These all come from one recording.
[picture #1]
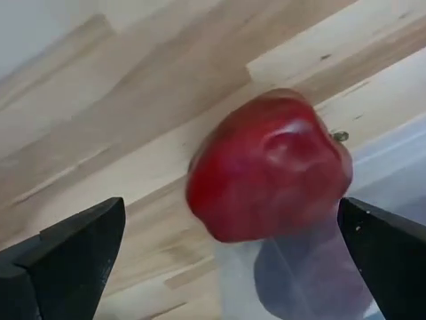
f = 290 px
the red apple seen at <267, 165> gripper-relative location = Right 15 millimeters; up 12 millimeters; forward 18 millimeters.
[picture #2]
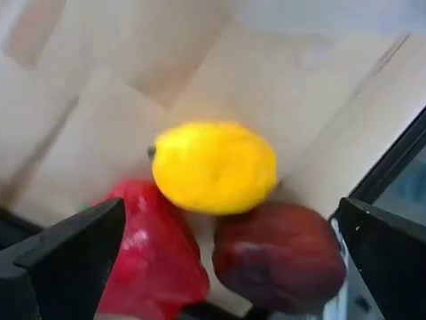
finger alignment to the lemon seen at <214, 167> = Left 7 millimeters; up 4 millimeters.
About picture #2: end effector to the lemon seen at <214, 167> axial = 37 millimeters.
